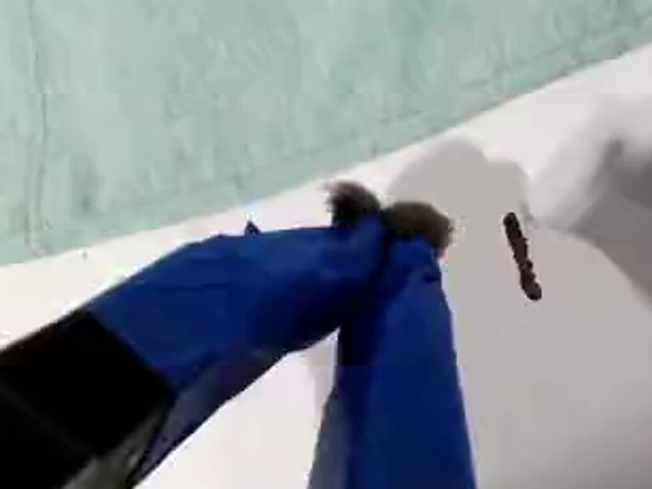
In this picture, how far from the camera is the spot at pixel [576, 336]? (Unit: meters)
0.188 meters.
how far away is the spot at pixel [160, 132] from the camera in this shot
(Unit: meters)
0.232 meters.
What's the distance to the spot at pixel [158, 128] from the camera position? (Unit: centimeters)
23.2 centimeters.
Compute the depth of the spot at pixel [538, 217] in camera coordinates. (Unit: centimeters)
19.2 centimeters.
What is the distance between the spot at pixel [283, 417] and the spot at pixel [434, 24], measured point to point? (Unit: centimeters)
8.7 centimeters.
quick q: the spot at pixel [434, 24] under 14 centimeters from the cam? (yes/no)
No.
